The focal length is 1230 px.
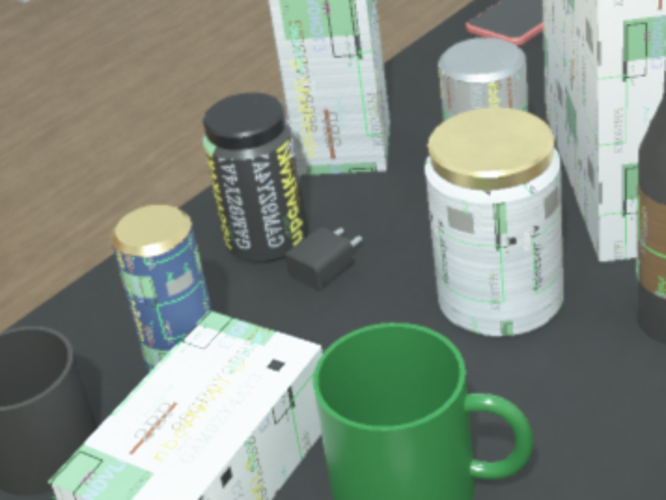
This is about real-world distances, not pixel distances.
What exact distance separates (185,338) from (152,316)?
0.027 m

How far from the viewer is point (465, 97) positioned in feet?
3.055

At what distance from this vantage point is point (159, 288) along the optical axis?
2.608 ft

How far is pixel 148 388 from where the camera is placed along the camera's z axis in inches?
30.58

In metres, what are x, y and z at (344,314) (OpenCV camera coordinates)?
(0.008, 0.047, 0.911)

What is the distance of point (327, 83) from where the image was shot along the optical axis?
100.1cm

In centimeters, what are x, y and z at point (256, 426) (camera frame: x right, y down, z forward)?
(-4.6, 10.5, 74.2)

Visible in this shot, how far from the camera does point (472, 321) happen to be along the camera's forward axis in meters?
0.864

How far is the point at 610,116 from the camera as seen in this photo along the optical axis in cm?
84.5

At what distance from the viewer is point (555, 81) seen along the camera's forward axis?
1.011 m

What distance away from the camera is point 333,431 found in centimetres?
70.8

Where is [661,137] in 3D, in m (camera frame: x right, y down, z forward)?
(0.202, -0.070, 0.761)

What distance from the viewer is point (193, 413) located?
0.755 m
